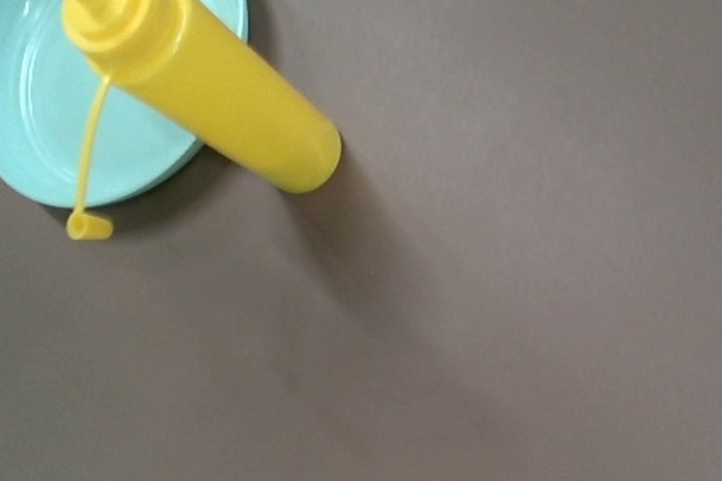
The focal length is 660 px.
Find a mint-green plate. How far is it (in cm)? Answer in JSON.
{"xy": [33, 85], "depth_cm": 42.0}
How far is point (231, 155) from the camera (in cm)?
30.6
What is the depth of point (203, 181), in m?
0.383
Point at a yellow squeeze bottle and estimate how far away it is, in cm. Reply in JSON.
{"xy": [148, 36], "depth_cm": 22.8}
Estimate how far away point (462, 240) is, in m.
0.336
